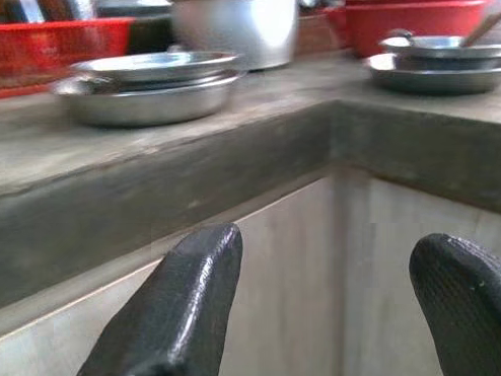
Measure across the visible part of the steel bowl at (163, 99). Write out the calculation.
Real span ≈ 15.7 cm
Edges: (62, 104), (230, 97)
Span in the image = √((230 − 62)² + (104 − 97)²) = 168 px
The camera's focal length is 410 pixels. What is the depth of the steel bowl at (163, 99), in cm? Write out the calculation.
Distance from the camera = focal length × real span / span in the image = 410 × 15.7 / 168 = 38.3 cm
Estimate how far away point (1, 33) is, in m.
0.490
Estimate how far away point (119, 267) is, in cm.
32.8
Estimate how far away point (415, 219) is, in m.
0.472
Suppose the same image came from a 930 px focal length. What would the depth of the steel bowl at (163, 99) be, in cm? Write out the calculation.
Distance from the camera = focal length × real span / span in the image = 930 × 15.7 / 168 = 86.9 cm
